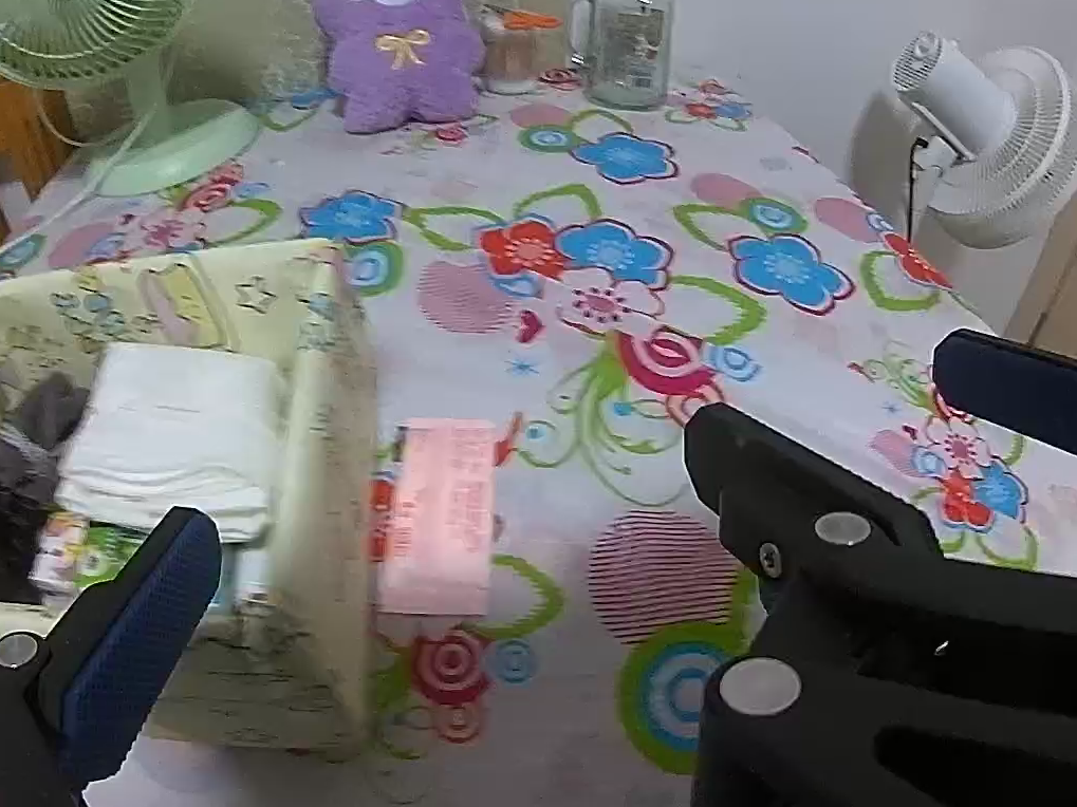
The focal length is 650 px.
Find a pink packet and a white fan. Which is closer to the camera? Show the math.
Pink packet: pixel (434, 569), depth ≈ 23.5 cm
White fan: pixel (1004, 160), depth ≈ 58.0 cm
Comparison: 23.5 < 58.0
Closer: pink packet
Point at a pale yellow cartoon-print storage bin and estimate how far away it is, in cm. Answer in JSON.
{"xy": [276, 670], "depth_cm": 13.4}
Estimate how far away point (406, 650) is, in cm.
21.1
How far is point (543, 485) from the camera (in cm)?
26.6
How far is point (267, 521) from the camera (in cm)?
17.6
